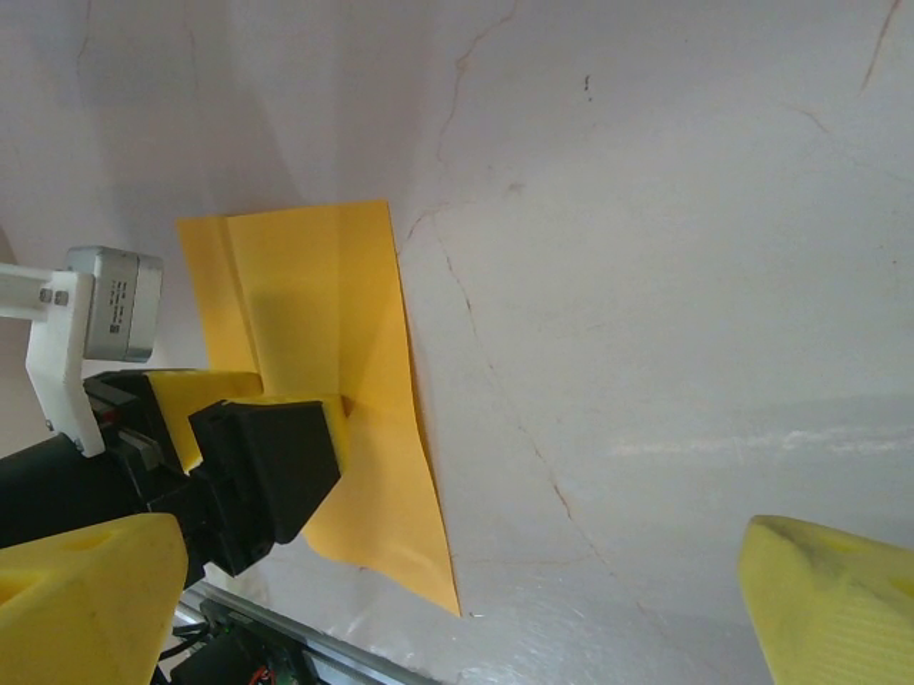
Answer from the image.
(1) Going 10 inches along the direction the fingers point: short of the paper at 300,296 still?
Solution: no
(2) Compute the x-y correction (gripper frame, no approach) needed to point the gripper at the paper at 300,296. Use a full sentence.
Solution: It's 3.0 inches to the left and 1.1 inches down in the gripper's frame.
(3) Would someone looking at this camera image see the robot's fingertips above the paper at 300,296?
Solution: No.
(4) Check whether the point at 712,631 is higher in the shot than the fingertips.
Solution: No.
